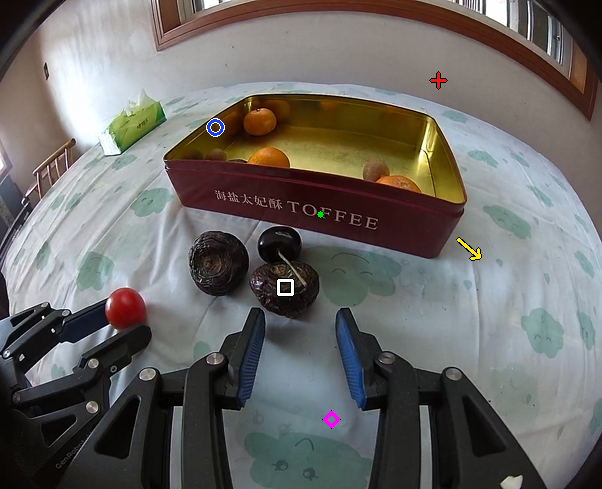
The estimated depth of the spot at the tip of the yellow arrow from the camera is 0.15m.
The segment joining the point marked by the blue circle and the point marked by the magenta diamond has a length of 0.28m.
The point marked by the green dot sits 0.15m from the camera.
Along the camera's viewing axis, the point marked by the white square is 0.11m out.
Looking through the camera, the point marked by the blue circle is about 0.21m away.
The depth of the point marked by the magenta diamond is 0.10m.
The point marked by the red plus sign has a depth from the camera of 0.39m.
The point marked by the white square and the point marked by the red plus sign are 0.66m apart.
